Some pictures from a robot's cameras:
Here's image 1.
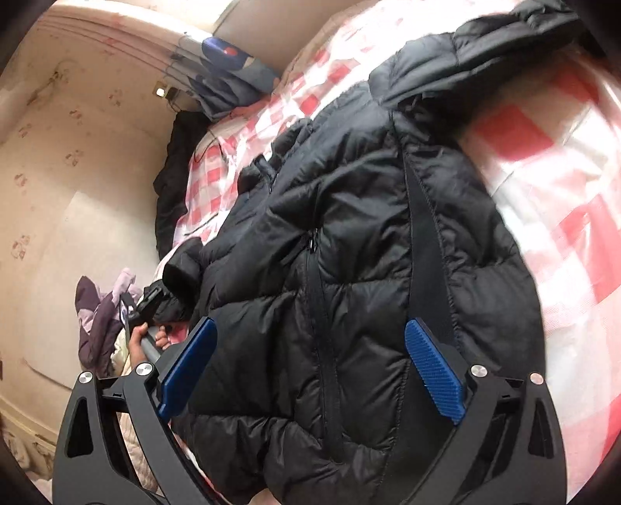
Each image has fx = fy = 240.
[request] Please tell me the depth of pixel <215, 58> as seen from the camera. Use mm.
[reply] 709
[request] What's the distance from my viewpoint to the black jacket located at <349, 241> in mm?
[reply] 189
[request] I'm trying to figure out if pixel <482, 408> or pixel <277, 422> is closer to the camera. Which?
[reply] pixel <482, 408>
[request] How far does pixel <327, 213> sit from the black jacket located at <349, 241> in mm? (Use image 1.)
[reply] 39
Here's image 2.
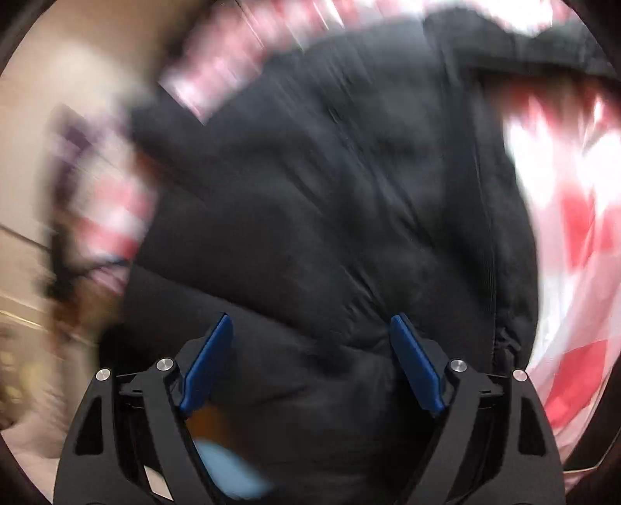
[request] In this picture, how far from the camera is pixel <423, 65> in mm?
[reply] 173
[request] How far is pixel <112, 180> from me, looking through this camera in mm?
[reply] 478
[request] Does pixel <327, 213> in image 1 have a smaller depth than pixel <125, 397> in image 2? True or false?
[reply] false
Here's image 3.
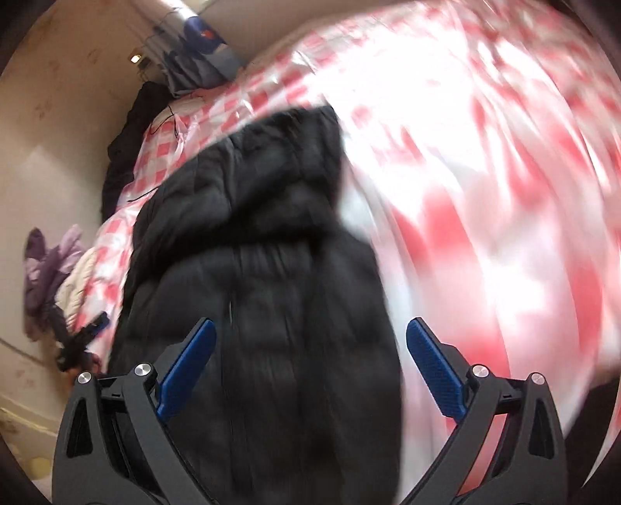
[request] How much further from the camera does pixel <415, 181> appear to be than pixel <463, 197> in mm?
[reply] 32
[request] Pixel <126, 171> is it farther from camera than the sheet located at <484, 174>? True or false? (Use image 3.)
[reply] true
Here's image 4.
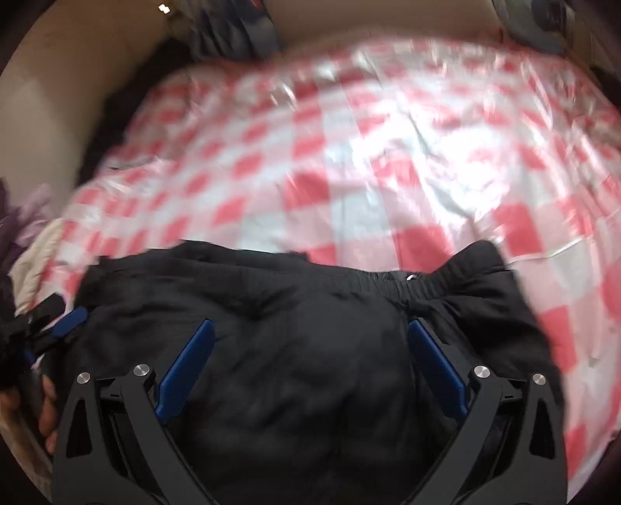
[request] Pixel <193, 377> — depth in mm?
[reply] 84
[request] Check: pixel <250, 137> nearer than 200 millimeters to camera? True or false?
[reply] false
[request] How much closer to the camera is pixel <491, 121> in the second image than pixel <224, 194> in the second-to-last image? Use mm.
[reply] 90
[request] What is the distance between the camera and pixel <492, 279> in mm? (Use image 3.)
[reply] 122
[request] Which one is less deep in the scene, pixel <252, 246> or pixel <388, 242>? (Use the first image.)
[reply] pixel <388, 242>
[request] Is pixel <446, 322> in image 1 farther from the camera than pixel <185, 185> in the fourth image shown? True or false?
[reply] false
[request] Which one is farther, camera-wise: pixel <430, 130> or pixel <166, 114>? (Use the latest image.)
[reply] pixel <166, 114>
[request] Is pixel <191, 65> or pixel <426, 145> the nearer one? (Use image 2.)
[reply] pixel <426, 145>
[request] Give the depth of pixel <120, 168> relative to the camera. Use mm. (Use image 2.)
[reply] 494
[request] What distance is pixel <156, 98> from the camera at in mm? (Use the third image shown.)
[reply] 836
